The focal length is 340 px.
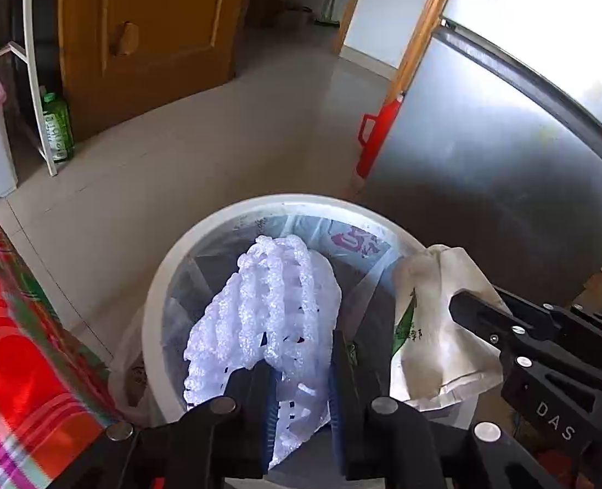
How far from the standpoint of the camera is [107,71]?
2.885 ft

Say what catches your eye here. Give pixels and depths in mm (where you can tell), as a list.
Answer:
- white trash bin [168, 281]: 209 mm
- white foam fruit net [267, 308]

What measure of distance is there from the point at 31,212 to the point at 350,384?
40.52 inches

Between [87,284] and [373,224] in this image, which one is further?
[87,284]

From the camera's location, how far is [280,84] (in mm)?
1574

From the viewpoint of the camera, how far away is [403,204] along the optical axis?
0.641 metres

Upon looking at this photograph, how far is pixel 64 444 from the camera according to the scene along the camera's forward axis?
95mm

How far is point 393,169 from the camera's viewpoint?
0.616m

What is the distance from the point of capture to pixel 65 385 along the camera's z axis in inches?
4.90

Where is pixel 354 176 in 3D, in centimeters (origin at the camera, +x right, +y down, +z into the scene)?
(19.2, -24.7, 119.9)

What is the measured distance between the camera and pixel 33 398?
0.102 metres

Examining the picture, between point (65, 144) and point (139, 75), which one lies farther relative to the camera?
point (139, 75)

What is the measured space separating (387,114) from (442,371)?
3.161ft

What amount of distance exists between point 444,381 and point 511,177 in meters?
0.459

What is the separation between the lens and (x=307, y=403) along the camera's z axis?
0.108m

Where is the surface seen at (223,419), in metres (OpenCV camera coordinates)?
(-0.018, 0.041, 0.070)

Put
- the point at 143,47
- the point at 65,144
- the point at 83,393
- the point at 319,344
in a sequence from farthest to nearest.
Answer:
the point at 143,47 → the point at 65,144 → the point at 83,393 → the point at 319,344

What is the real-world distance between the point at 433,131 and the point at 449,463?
0.555m
